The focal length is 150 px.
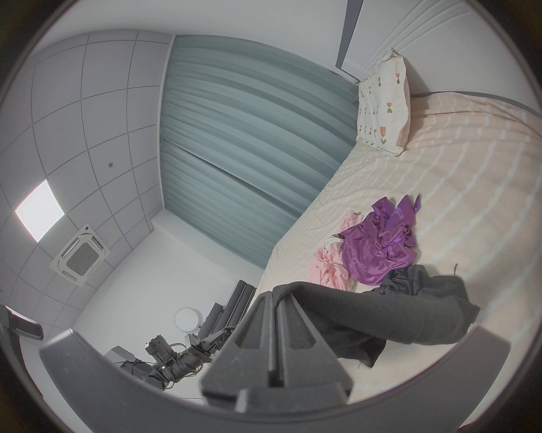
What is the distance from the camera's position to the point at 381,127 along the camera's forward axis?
1.592ft

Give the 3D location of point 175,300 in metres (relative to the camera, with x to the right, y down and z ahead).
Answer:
(-1.869, 1.641, 2.327)

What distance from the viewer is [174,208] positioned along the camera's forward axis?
9.592 feet

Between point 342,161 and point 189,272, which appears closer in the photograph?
point 342,161

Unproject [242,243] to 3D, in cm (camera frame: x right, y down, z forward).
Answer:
(-54.9, 51.7, 281.2)

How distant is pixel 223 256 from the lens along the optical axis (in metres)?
2.966

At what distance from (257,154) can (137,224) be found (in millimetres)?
2820

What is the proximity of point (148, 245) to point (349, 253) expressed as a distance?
151.18 inches

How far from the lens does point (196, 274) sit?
110.01 inches

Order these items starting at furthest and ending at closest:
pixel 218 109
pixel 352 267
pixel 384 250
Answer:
pixel 218 109, pixel 352 267, pixel 384 250

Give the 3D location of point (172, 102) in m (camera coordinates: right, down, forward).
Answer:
(-1.393, -1.614, 1.482)

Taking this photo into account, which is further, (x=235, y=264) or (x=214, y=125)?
(x=235, y=264)

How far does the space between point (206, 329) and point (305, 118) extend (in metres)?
3.322

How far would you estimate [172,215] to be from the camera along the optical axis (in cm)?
302.9

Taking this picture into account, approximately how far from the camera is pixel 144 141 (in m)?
1.660

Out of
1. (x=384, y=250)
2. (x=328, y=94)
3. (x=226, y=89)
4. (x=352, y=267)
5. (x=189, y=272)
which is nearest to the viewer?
(x=384, y=250)

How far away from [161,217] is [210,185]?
71.24 inches

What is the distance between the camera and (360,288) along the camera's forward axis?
0.367 metres

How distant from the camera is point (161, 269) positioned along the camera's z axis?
2.549 m

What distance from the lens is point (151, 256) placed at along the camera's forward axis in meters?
2.602

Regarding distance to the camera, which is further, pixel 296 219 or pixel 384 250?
pixel 296 219

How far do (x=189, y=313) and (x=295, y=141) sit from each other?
3334 millimetres

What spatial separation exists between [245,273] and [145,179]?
8.744ft
